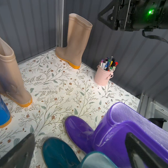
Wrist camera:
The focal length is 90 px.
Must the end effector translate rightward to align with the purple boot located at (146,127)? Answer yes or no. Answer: Yes.
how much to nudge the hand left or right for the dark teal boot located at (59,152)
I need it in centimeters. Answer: Left: 6.2 centimeters.
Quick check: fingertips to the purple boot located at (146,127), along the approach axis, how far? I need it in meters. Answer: 0.059 meters.
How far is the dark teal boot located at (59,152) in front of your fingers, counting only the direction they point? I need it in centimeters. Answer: 11.2 centimeters.
